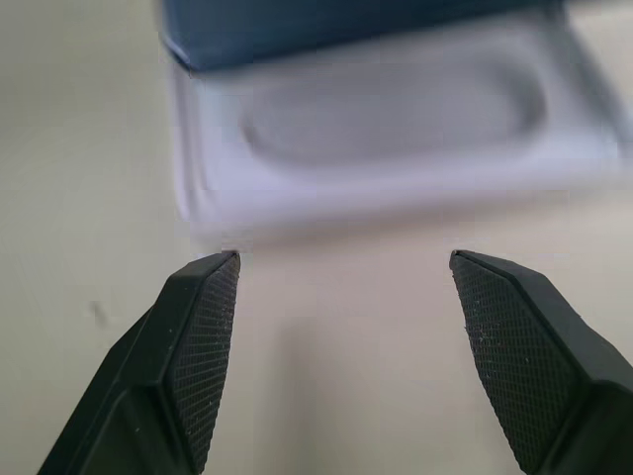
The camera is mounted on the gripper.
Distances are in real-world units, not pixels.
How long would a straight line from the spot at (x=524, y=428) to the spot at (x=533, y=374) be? 1.1 cm
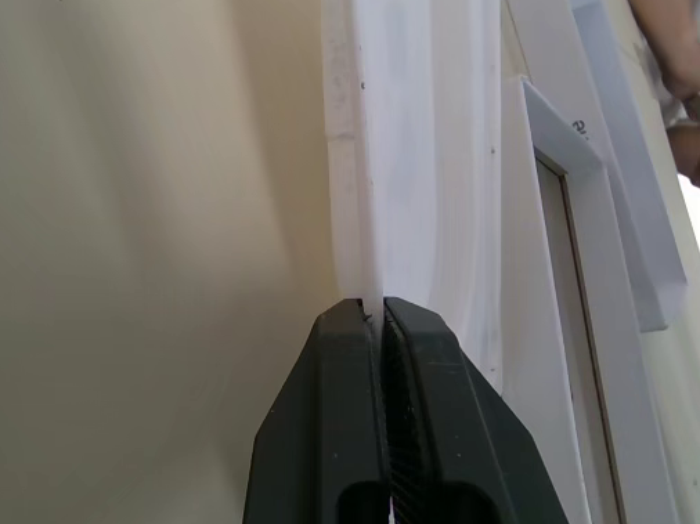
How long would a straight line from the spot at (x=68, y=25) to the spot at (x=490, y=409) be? 9.4 cm
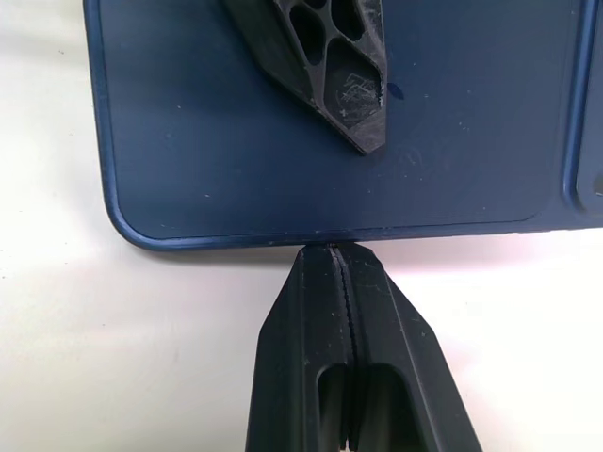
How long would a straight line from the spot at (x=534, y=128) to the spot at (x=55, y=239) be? 13.9 cm
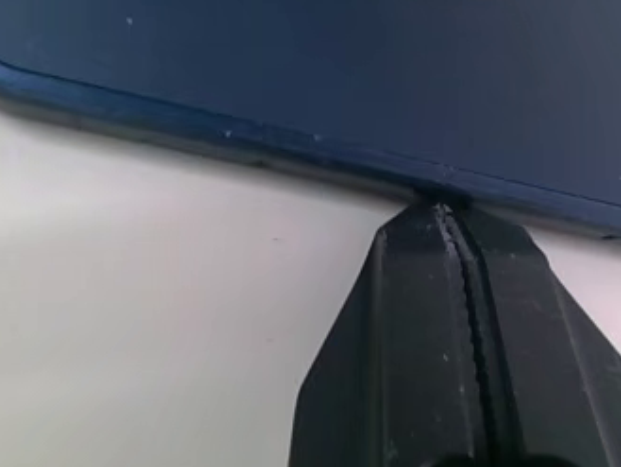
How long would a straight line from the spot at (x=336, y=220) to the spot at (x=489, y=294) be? 3.7 cm
